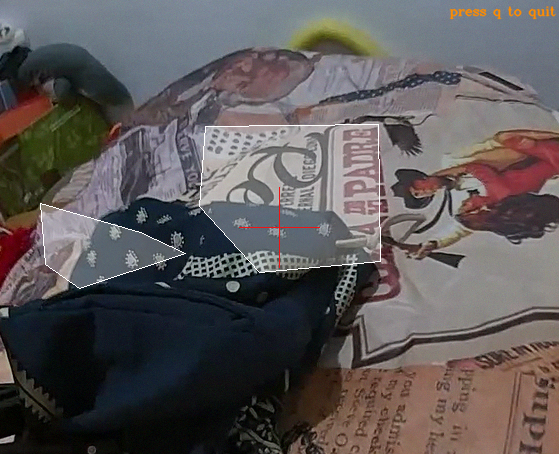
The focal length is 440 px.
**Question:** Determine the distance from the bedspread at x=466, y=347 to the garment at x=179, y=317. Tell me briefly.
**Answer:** About 15.8 cm, straight-line.

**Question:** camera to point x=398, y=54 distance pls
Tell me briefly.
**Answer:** About 132.9 cm.

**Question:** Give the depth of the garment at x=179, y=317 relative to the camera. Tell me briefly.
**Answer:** 20.9 cm.

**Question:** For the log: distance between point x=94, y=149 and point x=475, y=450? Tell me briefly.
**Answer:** Just about 185.2 cm.

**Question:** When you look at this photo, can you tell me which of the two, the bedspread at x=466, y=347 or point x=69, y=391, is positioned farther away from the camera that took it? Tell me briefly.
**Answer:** The bedspread at x=466, y=347 is the more distant one.

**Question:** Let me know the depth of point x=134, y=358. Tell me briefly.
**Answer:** Estimated at 20.3 cm.

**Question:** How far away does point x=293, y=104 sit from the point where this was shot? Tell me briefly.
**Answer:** Depth: 64.7 cm.

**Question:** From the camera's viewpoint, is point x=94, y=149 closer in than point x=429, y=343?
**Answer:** nope

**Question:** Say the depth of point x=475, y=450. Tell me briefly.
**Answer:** It's roughly 17.0 cm from the lens.

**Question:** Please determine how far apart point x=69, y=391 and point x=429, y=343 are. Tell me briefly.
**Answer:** 20.3 cm

